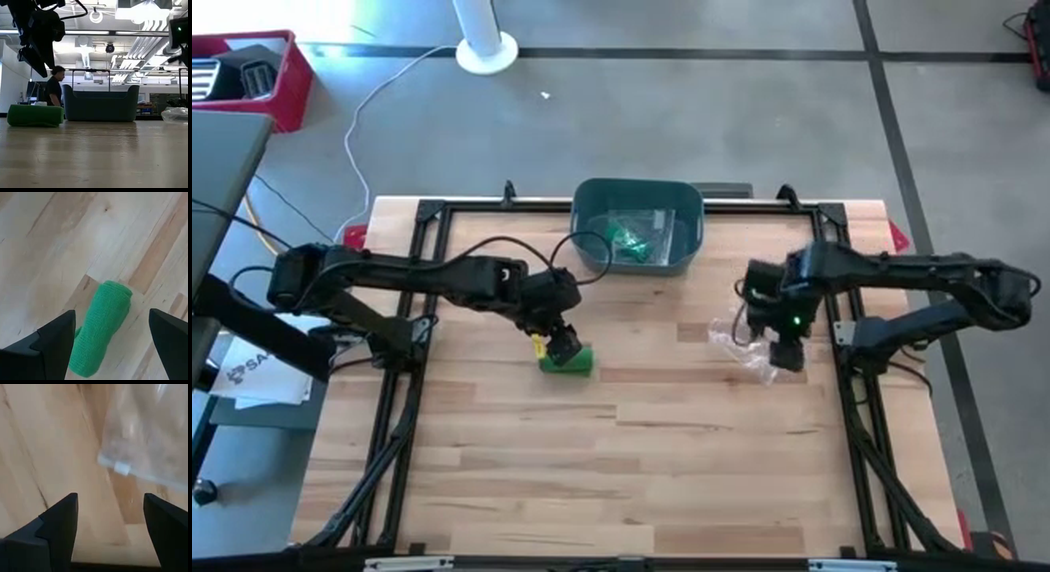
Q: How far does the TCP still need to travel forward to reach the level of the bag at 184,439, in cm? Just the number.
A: 5.8
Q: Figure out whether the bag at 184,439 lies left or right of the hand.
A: right
